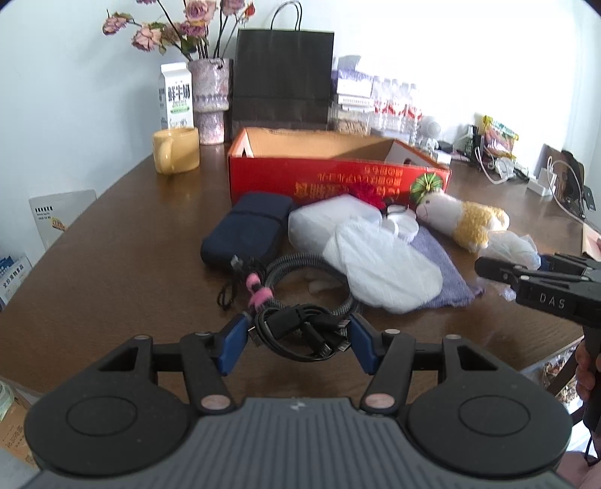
Find the real distance, not the image one, between the spot at pixel [232, 134] and the worktop at pixel [113, 241]. Answer in a sentence. Answer: The Euclidean distance from the spot at pixel [232, 134] to the worktop at pixel [113, 241] measures 52.0 cm.
Quick one: depth of the spot at pixel [87, 166]? Answer in a sentence. Answer: The estimated depth of the spot at pixel [87, 166] from the camera is 76.9 cm.
Along the optical axis, what's the offset from the spot at pixel [289, 357] to the worktop at pixel [113, 241]? Answer in a sentence. Answer: The distance from the camera to the worktop at pixel [113, 241] minus the distance to the spot at pixel [289, 357] comes out to 14.6 cm.
Please report the distance between the lens and the spot at pixel [514, 402]. Answer in a sentence. Answer: The spot at pixel [514, 402] has a depth from the camera of 4.6 cm.
How far does the camera sit from the spot at pixel [264, 278]? Tell me briefly. Answer: The spot at pixel [264, 278] sits 23.2 cm from the camera.
How far does the spot at pixel [232, 134] lie from the point of view of this shot? Answer in a sentence. Answer: The spot at pixel [232, 134] appears at a camera distance of 71.1 cm.
From this vantage point, how far off is the spot at pixel [258, 377]? Answer in a sentence. Answer: The distance between the lens and the spot at pixel [258, 377] is 17.2 cm.
Please report the distance between the lens and the spot at pixel [239, 281]. Answer in a sentence. Answer: The estimated depth of the spot at pixel [239, 281] from the camera is 22.4 cm.
